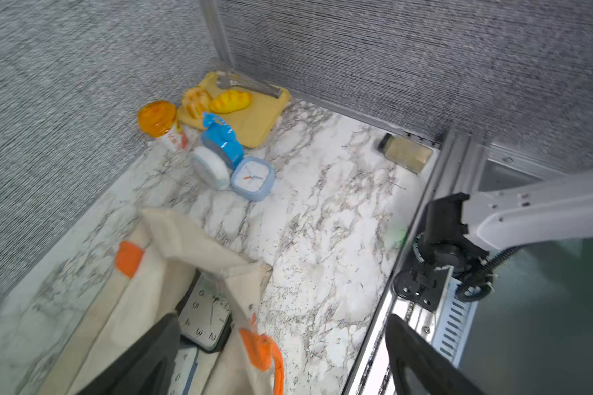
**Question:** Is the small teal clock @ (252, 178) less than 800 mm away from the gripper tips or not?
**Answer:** Yes.

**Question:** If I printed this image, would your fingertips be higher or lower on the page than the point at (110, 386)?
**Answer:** Higher.

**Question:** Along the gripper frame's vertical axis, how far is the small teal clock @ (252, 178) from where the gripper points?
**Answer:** Down by 114 mm.

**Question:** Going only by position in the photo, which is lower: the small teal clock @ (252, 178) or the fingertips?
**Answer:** The fingertips.

